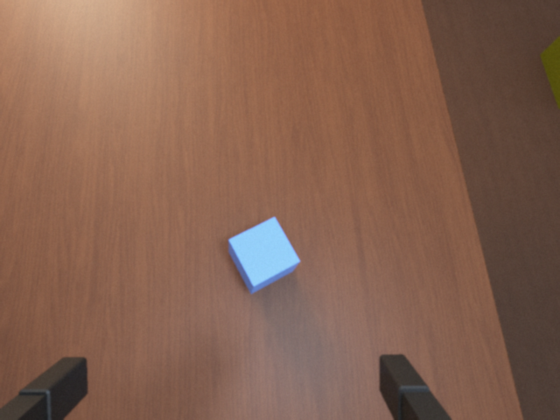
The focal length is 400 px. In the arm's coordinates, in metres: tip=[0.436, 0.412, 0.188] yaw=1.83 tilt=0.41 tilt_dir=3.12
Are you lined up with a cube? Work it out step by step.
Cube: at (262, 255)
Spot straight below the gripper: (231, 361)
Error right in the picture ≈ 0.025 m
Error up in the picture ≈ 0.089 m
Picture right, in the arm's axes = (cos(yaw), sin(yaw)) = (cos(1.83), sin(1.83)) = (-0.256, 0.967)
Picture up, in the arm's axes = (-sin(yaw), cos(yaw)) = (-0.967, -0.256)
Move = error right · picture right + error up · picture up = 0.025 · (-0.256, 0.967) + 0.089 · (-0.967, -0.256) = (-0.092, 0.001) m
Target = tip + move = (0.436, 0.412) + (-0.092, 0.001) = (0.344, 0.413) m
Distance to move = √((-0.092)² + 0.001²) = 0.092 m
Lined up (within 0.02 m)? 0.092 ≥ 0.02, so no
